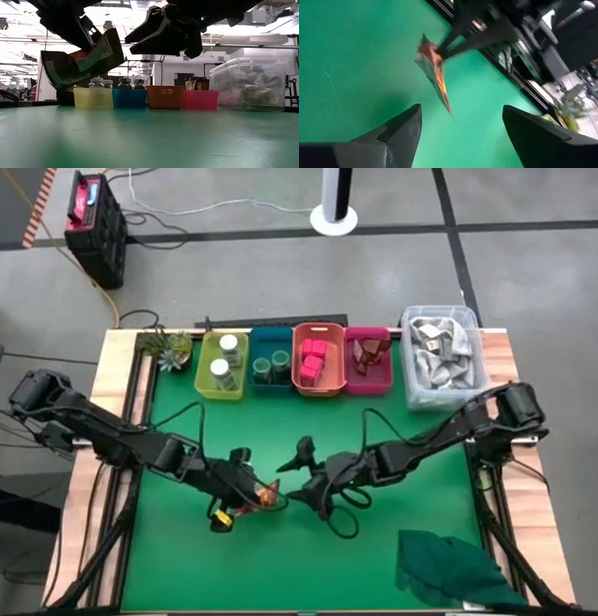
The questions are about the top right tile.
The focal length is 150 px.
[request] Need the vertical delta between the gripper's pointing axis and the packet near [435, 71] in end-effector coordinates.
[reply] up: 0.019 m
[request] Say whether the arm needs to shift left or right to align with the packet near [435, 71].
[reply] left
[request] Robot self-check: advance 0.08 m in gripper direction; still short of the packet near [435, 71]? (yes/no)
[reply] no
